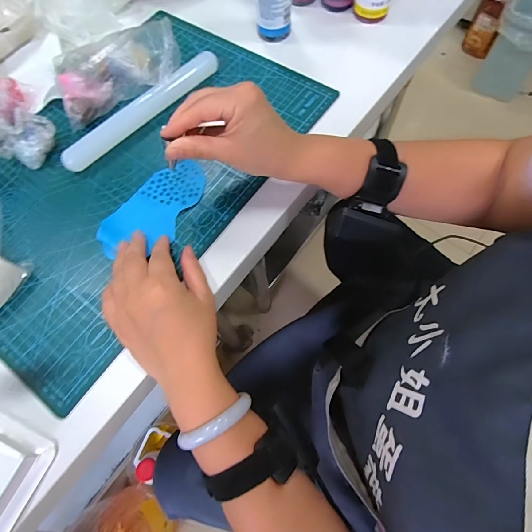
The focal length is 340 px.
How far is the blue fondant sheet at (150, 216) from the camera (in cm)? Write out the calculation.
Endpoints: (107, 257), (203, 170)
Real size ≈ 13.6 cm
Size in the image = √((203 − 107)² + (257 − 170)²) = 130 px
Depth = focal length × real size / size in the image = 340 × 13.6 / 130 = 35.6 cm
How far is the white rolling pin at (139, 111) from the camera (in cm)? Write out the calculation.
Endpoints: (63, 167), (215, 56)
Real size ≈ 22.4 cm
Size in the image = √((215 − 63)² + (167 − 56)²) = 188 px
Depth = focal length × real size / size in the image = 340 × 22.4 / 188 = 40.5 cm
